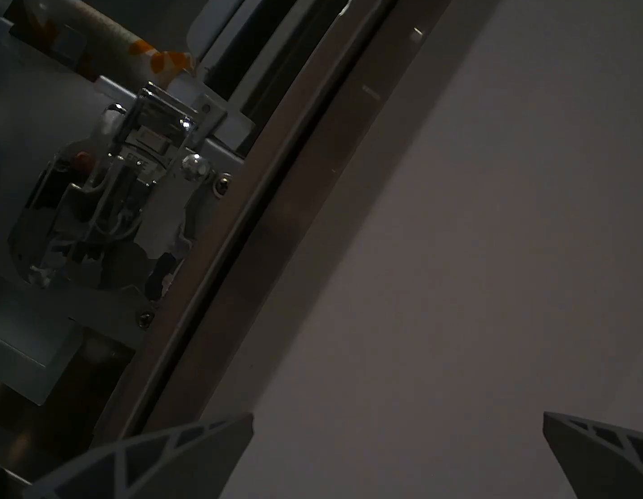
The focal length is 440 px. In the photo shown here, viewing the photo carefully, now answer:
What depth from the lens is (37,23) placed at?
0.200 meters

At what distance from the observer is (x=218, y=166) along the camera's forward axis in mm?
204

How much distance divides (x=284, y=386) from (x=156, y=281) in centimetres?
9.8

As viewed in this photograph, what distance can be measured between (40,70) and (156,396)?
167 mm

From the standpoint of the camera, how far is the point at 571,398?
268 mm

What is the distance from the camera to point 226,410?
0.249 m

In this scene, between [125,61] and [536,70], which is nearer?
[125,61]

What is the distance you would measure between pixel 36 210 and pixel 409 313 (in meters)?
0.193

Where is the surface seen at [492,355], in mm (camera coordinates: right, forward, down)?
(107, 262, 66)

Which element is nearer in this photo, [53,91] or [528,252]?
[53,91]

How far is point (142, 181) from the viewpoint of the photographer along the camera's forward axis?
0.192 meters

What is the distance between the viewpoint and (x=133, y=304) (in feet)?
0.664

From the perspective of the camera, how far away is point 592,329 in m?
0.267

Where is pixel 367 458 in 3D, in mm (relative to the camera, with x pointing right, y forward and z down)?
(25, 258, 129)

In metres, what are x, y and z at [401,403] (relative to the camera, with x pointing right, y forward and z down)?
(0.047, 0.259, 0.094)

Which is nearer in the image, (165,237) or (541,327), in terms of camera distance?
(165,237)

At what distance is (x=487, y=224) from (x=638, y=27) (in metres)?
0.183

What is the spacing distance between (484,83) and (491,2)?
5.1 centimetres

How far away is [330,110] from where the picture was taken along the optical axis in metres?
0.244

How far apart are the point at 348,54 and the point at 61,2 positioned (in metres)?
0.132

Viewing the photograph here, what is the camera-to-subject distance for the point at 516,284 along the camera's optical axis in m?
0.262
